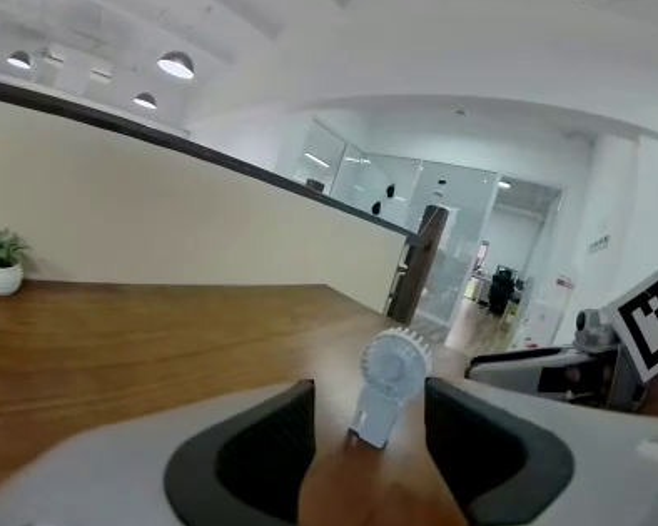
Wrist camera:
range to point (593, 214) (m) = 1.6
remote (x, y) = No remote visible
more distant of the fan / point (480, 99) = point (480, 99)
